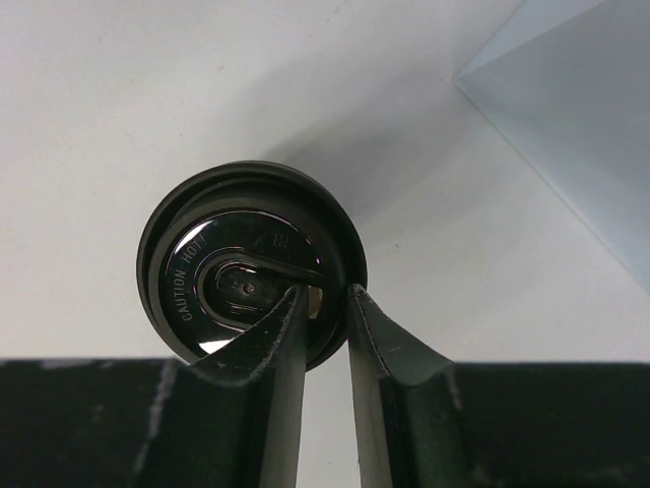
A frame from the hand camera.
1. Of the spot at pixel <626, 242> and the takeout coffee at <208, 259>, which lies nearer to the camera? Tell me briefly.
The takeout coffee at <208, 259> is closest.
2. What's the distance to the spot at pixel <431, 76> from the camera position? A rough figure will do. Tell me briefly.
Its depth is about 9 inches.
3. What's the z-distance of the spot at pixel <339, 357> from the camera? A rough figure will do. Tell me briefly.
It's about 10 inches away.
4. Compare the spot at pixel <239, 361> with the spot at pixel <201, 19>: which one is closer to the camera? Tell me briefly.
The spot at pixel <239, 361> is closest.
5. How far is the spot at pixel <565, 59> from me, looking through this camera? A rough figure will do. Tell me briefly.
Roughly 6 inches.
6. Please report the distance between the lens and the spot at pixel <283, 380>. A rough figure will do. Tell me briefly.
Roughly 3 inches from the viewpoint.
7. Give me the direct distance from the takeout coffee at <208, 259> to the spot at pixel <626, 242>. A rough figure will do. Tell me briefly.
roughly 10 inches
